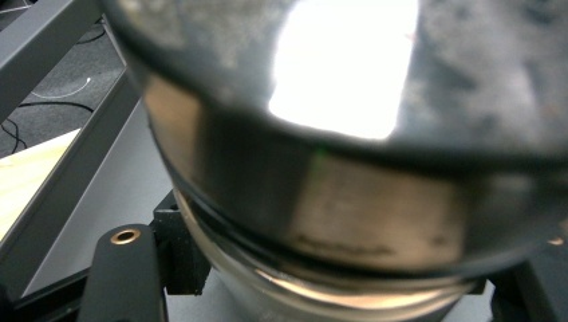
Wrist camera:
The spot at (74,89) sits 1.46 metres from the camera.
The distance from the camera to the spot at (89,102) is 1.40 metres.
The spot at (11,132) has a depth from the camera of 1.28 metres.
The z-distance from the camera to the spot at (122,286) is 0.05 metres.
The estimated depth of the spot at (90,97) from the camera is 1.43 metres.
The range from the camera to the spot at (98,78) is 1.51 metres.
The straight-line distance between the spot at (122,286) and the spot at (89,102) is 1.66 metres.
